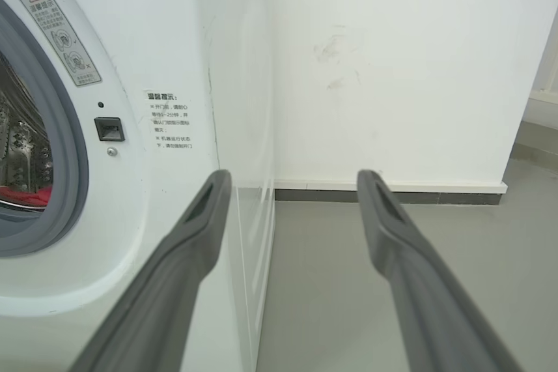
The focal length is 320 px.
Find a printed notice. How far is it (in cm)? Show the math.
Pixel: (170, 107)
Endpoints: (167, 92), (176, 150)
Span in pixels = √((176 - 167)² + (150 - 92)²) = 59 px
Physical span ≈ 4.7 cm
Depth = focal length × physical span / span in pixels = 320 × 4.7 / 59 = 25.5 cm
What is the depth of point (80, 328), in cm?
39.7
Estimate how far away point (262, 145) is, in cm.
59.4
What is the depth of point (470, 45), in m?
0.801
